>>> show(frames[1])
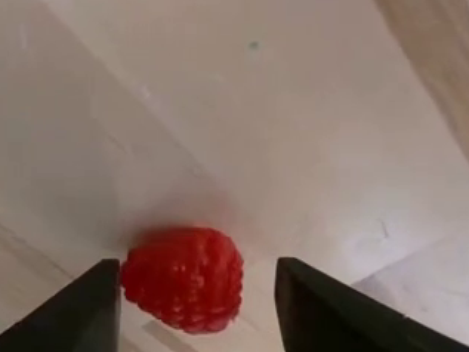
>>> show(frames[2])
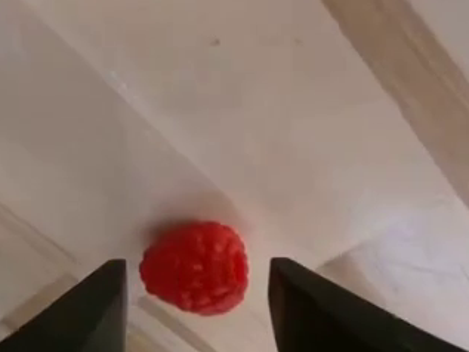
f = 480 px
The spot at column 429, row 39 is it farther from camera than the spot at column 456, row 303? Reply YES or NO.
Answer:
NO
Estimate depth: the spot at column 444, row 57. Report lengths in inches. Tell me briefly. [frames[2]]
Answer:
4.2 in.
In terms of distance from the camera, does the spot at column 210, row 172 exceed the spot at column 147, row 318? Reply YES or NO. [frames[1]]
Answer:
NO
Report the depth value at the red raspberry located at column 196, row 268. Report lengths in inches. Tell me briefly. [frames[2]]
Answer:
Around 4.6 in.
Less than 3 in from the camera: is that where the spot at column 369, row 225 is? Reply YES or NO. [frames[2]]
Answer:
NO
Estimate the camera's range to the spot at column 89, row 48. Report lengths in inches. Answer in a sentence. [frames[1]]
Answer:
I'd estimate 3.4 in.
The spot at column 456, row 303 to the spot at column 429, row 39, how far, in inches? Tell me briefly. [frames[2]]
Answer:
About 3.2 in.
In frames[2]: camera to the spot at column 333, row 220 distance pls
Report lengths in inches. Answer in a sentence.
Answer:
The camera is 5.0 in from the spot at column 333, row 220.
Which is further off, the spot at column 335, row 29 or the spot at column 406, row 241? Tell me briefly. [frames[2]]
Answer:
The spot at column 406, row 241, I'd say.
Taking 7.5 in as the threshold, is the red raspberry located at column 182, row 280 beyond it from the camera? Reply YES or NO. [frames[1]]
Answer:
NO
